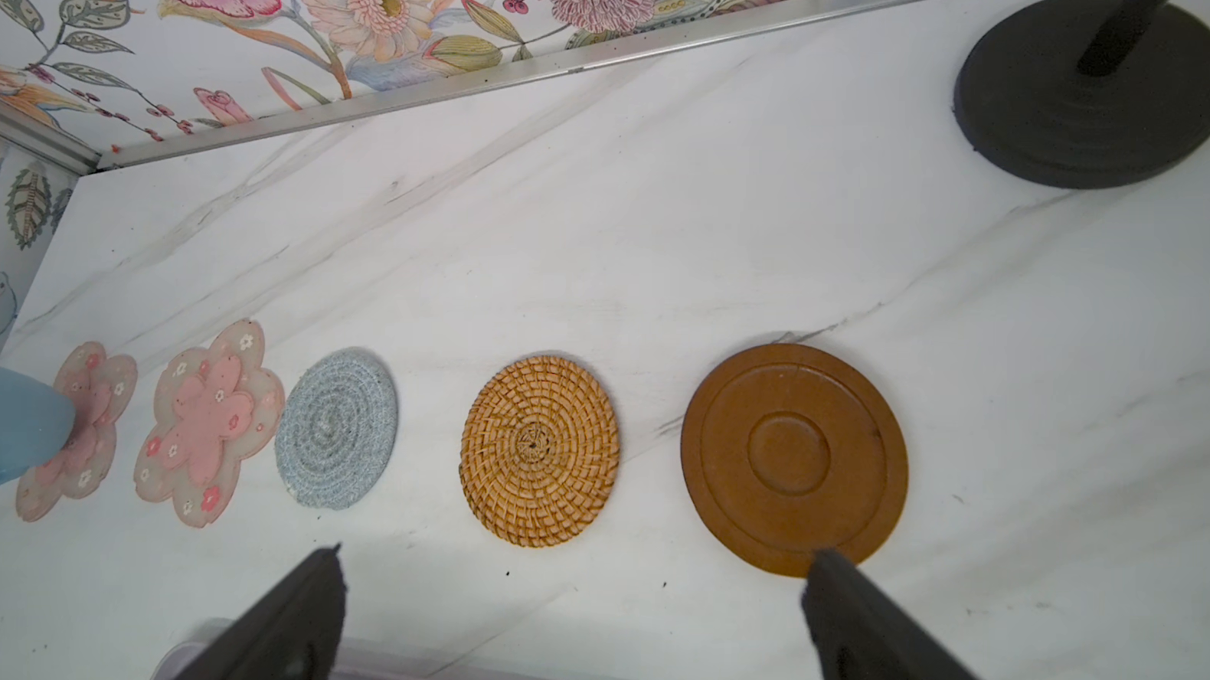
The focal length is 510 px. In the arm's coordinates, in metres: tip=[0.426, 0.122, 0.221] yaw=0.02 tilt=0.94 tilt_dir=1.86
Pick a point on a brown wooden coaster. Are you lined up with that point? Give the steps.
Brown wooden coaster: pixel (792, 435)
Going straight down, the gripper lands at: (705, 564)
Offset right in the picture: about 0.052 m
Offset up in the picture: about 0.058 m
Picture right, in the arm's axes = (cos(yaw), sin(yaw)) = (cos(0.02), sin(0.02)) = (1.000, 0.020)
Picture up, in the arm's axes = (-sin(yaw), cos(yaw)) = (-0.020, 1.000)
Move = offset right * picture right + offset up * picture up = 0.052 * (1.000, 0.020) + 0.058 * (-0.020, 1.000) = (0.051, 0.059) m
New position = tip + move = (0.426, 0.122) + (0.051, 0.059) = (0.477, 0.181) m
Length of the move = sqrt(0.051^2 + 0.059^2) = 0.078 m
Lined up (within 0.02 m)? 0.078 >= 0.02, so no
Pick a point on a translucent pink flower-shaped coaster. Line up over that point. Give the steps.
Translucent pink flower-shaped coaster: pixel (220, 400)
Going straight down, the gripper lands at: (705, 564)
Offset right in the picture: about -0.385 m
Offset up in the picture: about 0.107 m
Picture right, in the arm's axes = (cos(yaw), sin(yaw)) = (cos(0.02), sin(0.02)) = (1.000, 0.020)
Picture up, in the arm's axes = (-sin(yaw), cos(yaw)) = (-0.020, 1.000)
Move = offset right * picture right + offset up * picture up = -0.385 * (1.000, 0.020) + 0.107 * (-0.020, 1.000) = (-0.387, 0.099) m
New position = tip + move = (0.426, 0.122) + (-0.387, 0.099) = (0.039, 0.221) m
Length of the move = sqrt((-0.387)^2 + 0.099^2) = 0.399 m
Lined up to begin with (within 0.02 m)? 0.399 >= 0.02, so no
